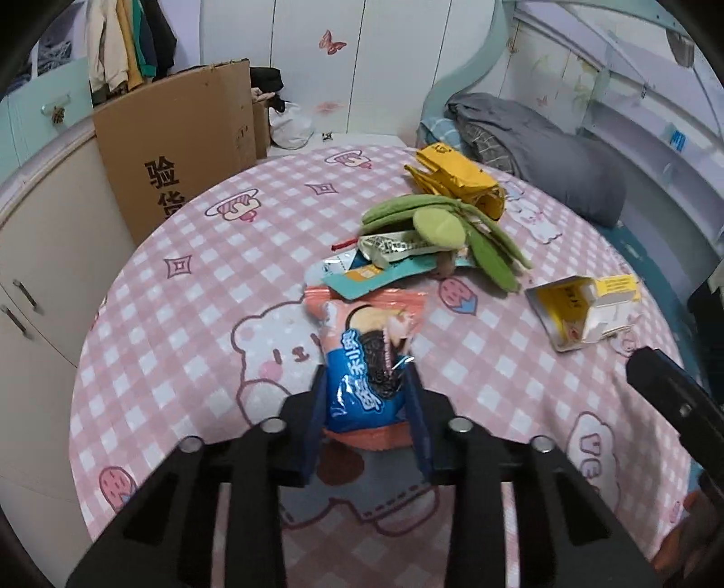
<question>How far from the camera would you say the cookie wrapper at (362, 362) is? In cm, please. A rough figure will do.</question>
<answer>11</answer>
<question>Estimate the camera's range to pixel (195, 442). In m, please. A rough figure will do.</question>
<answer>0.06</answer>
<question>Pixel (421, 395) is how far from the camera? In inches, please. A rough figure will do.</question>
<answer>4</answer>
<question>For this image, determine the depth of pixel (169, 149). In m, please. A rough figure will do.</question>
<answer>0.53</answer>
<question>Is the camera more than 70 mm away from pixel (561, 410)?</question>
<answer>yes</answer>
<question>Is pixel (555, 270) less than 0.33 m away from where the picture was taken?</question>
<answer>yes</answer>
